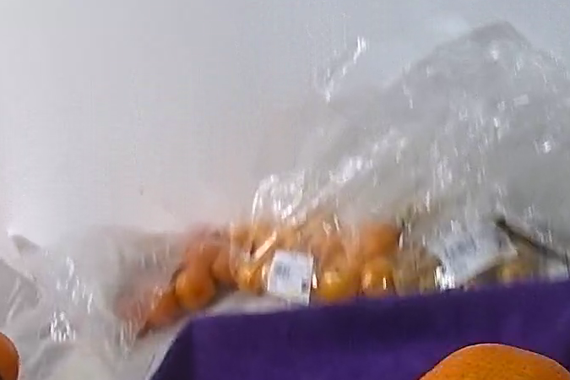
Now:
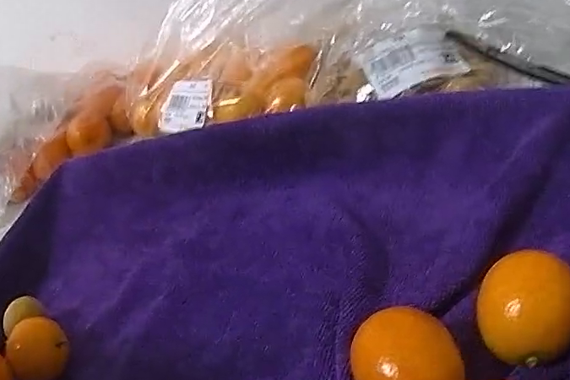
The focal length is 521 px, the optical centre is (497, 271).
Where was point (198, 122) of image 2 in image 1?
[303, 290]
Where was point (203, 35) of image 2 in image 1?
[296, 212]
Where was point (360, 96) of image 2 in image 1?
[437, 276]
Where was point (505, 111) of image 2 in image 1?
[548, 297]
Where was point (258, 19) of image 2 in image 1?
[343, 203]
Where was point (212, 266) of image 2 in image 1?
out of view
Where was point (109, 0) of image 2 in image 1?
[199, 167]
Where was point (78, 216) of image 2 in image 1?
[213, 366]
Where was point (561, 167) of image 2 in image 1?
out of view
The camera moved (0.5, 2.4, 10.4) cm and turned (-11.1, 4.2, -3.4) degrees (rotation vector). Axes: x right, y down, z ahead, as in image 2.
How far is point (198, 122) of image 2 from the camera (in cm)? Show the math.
Match in image 1: (303, 290)
Lens distortion: too large to triangulate
Estimated depth ≈ 28.3 cm
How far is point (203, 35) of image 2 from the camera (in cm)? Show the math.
Match in image 1: (296, 212)
Lens distortion: too large to triangulate
Estimated depth ≈ 30.6 cm
